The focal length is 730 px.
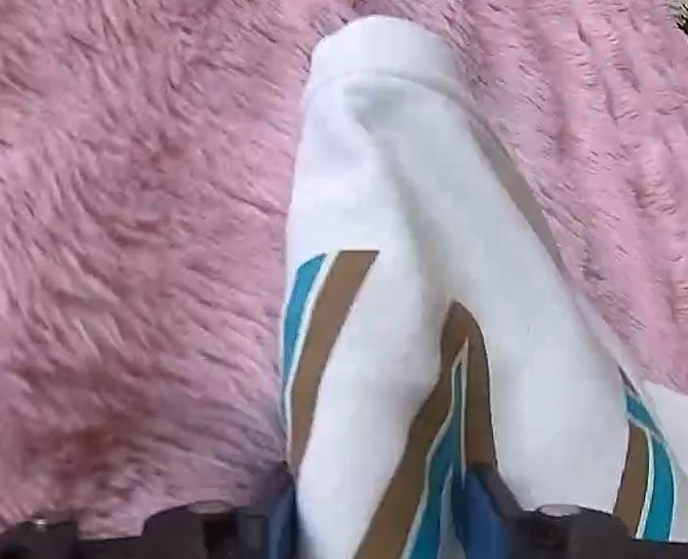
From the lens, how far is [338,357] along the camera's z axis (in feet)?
0.466

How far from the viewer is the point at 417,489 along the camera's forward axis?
0.128 metres

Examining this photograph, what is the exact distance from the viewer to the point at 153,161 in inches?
6.51

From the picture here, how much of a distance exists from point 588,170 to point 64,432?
0.933ft

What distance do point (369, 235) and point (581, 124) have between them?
0.245 meters

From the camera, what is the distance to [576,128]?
0.354 m

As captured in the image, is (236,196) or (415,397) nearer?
(415,397)

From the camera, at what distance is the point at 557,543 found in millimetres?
96

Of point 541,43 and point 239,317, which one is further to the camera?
point 541,43

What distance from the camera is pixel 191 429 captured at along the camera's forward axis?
0.139 metres

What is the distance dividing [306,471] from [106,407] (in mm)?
39

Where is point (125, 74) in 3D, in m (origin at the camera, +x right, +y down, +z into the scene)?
(-0.055, -0.051, 0.172)

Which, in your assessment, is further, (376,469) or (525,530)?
(376,469)

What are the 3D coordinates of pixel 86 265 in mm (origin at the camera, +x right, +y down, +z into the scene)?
(-52, -3, 141)

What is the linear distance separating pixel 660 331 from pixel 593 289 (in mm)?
47

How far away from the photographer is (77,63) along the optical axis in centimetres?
16.2

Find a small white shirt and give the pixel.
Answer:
(424, 247)

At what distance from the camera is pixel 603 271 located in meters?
0.293
